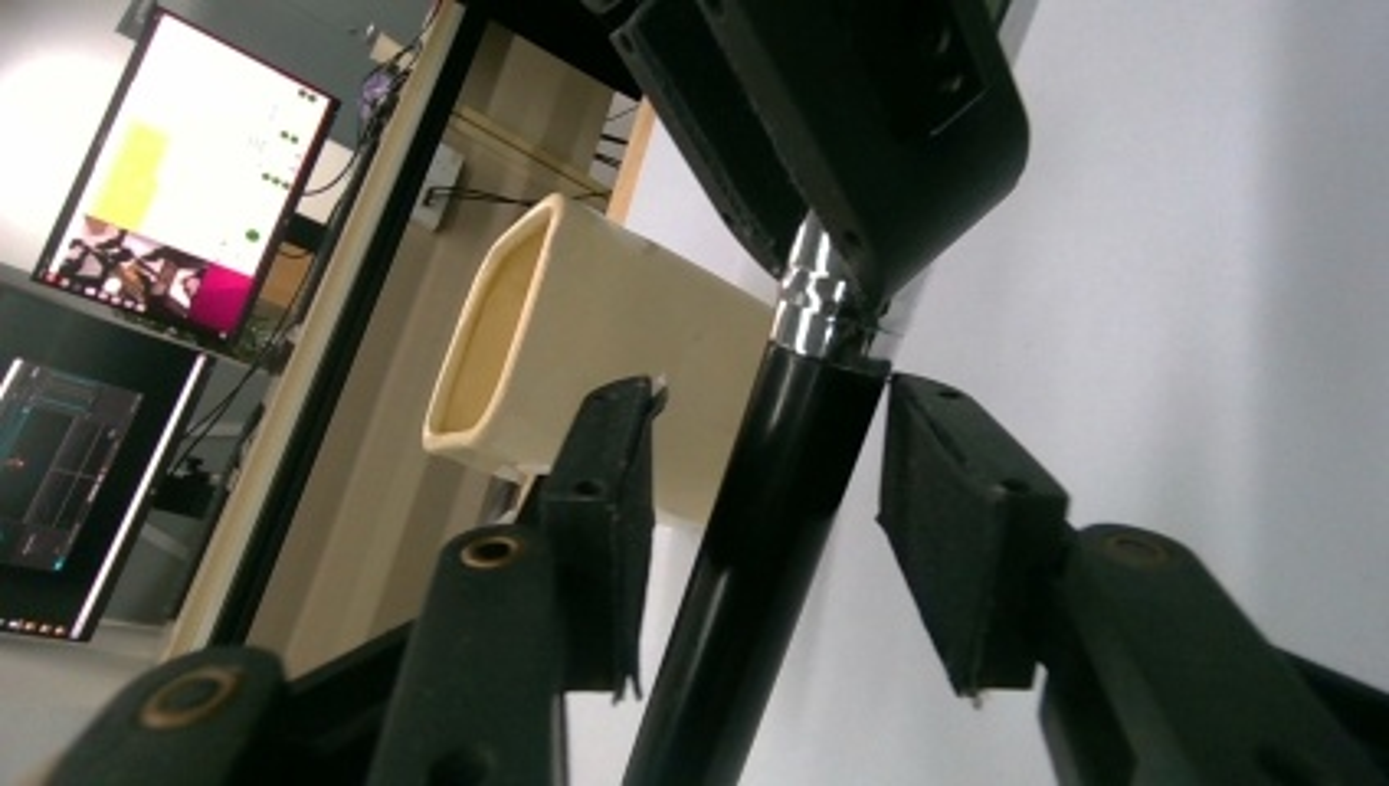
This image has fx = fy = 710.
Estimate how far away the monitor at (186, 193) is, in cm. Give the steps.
Physical span ≈ 58.5 cm
Opposite edges: (132, 312), (249, 56)
Span in pixels = √((249 - 132)² + (312 - 56)²) = 281 px
Distance = focal length · physical span / span in pixels = 710 · 58.5 / 281 = 147.8 cm
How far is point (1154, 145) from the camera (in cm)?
18.1
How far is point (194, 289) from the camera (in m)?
1.47
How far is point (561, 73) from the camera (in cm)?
155.6
